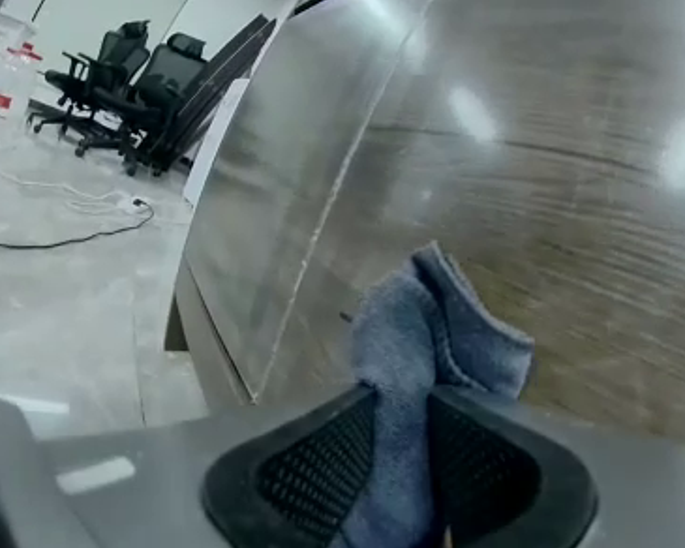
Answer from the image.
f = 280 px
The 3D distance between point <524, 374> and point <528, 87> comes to 12.7 centimetres.
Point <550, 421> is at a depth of 6.1 centimetres.
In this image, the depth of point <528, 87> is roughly 9.4 centimetres.
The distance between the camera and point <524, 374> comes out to 8.5 centimetres.
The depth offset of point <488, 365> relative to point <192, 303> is -31.9 centimetres.
